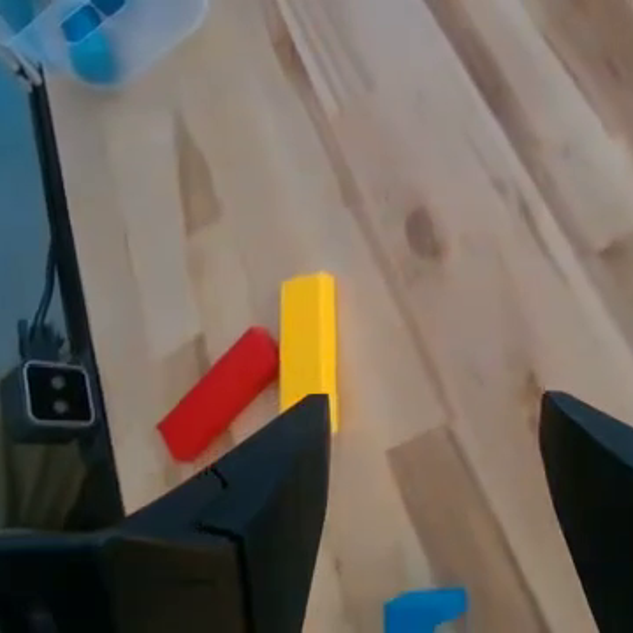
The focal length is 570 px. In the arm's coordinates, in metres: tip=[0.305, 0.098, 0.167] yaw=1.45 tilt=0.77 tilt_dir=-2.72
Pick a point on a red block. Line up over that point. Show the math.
Red block: pixel (241, 375)
Going straight down, the gripper lands at: (585, 453)
Offset right in the image: about -0.186 m
Offset up in the image: about 0.047 m
Image right, in the arm's axes = (cos(yaw), sin(yaw)) = (cos(1.45), sin(1.45)) = (0.121, 0.993)
Image up, in the arm's axes = (-sin(yaw), cos(yaw)) = (-0.993, 0.121)
Move = offset right * image right + offset up * image up = -0.186 * (0.121, 0.993) + 0.047 * (-0.993, 0.121) = (-0.069, -0.179) m
Target = tip + move = (0.305, 0.098) + (-0.069, -0.179) = (0.236, -0.081) m
Length of the move = sqrt((-0.069)^2 + (-0.179)^2) = 0.192 m
Lined up already (within 0.02 m)? 0.192 >= 0.02, so no
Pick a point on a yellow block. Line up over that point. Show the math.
Yellow block: pixel (308, 345)
Going straight down, the gripper lands at: (585, 453)
Offset right in the image: about -0.140 m
Offset up in the image: about 0.061 m
Image right, in the arm's axes = (cos(yaw), sin(yaw)) = (cos(1.45), sin(1.45)) = (0.121, 0.993)
Image up, in the arm's axes = (-sin(yaw), cos(yaw)) = (-0.993, 0.121)
Move = offset right * image right + offset up * image up = -0.140 * (0.121, 0.993) + 0.061 * (-0.993, 0.121) = (-0.078, -0.132) m
Target = tip + move = (0.305, 0.098) + (-0.078, -0.132) = (0.227, -0.034) m
Length of the move = sqrt((-0.078)^2 + (-0.132)^2) = 0.153 m
Lined up already (within 0.02 m)? 0.153 >= 0.02, so no
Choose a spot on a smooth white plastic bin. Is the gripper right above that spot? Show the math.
Smooth white plastic bin: pixel (97, 41)
Going straight down, the gripper lands at: (585, 453)
Offset right in the image: about -0.311 m
Offset up in the image: about 0.301 m
Image right, in the arm's axes = (cos(yaw), sin(yaw)) = (cos(1.45), sin(1.45)) = (0.121, 0.993)
Image up, in the arm's axes = (-sin(yaw), cos(yaw)) = (-0.993, 0.121)
Move = offset right * image right + offset up * image up = -0.311 * (0.121, 0.993) + 0.301 * (-0.993, 0.121) = (-0.337, -0.272) m
Target = tip + move = (0.305, 0.098) + (-0.337, -0.272) = (-0.032, -0.174) m
Length of the move = sqrt((-0.337)^2 + (-0.272)^2) = 0.433 m
Lined up (within 0.02 m)? 0.433 >= 0.02, so no
